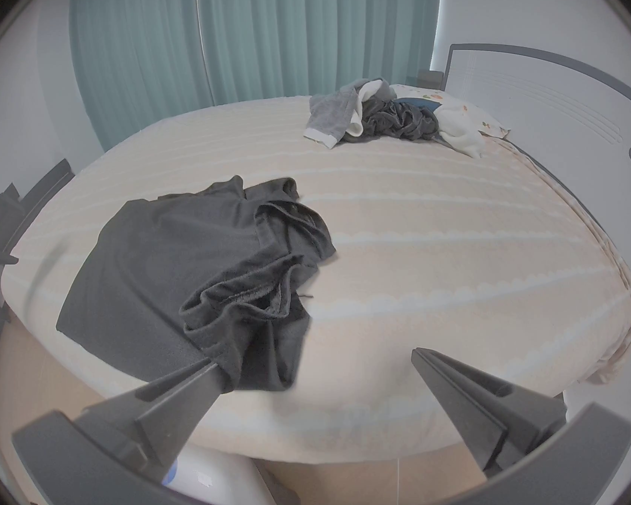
Question: In this picture, how far from the camera is the surface at [391, 220]?
Answer: 213 millimeters

Question: What's the depth to the surface at [331, 166]?
Answer: 302 millimeters

Question: Distance of the surface at [326, 163] relative to the surface at [331, 166]?
Answer: 16 millimeters

Question: I need the depth offset of the surface at [170, 273] relative to the surface at [299, 352], please.
Answer: 24 millimeters

Question: For this image, is the surface at [326, 163] less than 140 millimeters away from the camera? Write 1 for yes and 0 for no.
Answer: 0

Question: Can you tell how far the surface at [483, 169] is from the camera?
Answer: 336 millimeters

Question: What's the distance from my viewpoint to the surface at [416, 284]?
Answer: 156 millimeters

Question: What's the distance between the surface at [391, 220] and the surface at [170, 273]?
Answer: 232 millimeters

